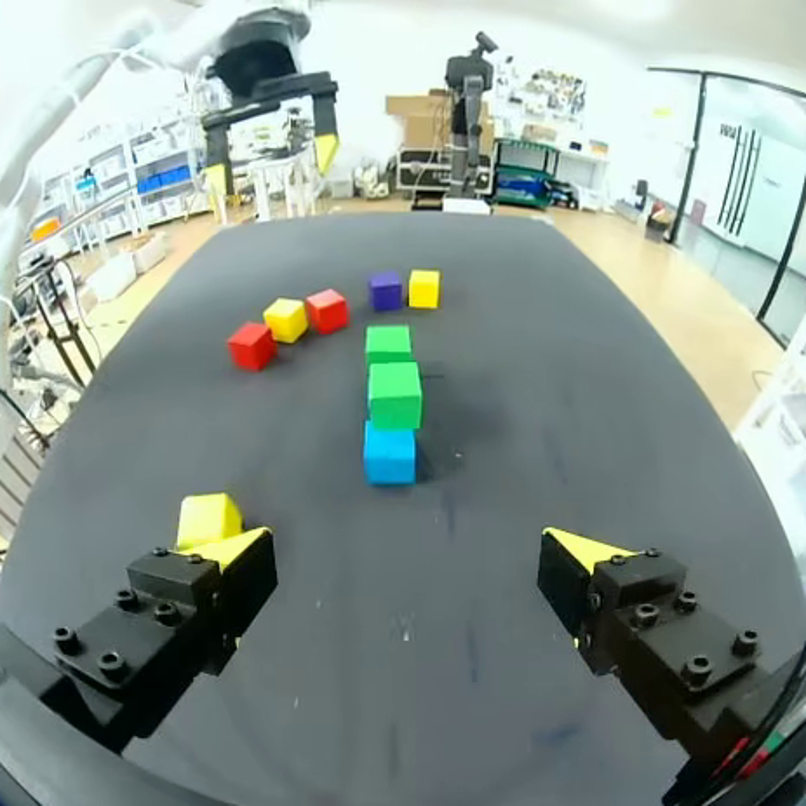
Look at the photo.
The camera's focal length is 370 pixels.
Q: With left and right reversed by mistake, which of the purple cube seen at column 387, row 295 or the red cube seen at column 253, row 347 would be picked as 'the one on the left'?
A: the purple cube
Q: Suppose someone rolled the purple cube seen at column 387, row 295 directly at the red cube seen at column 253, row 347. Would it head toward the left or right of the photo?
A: left
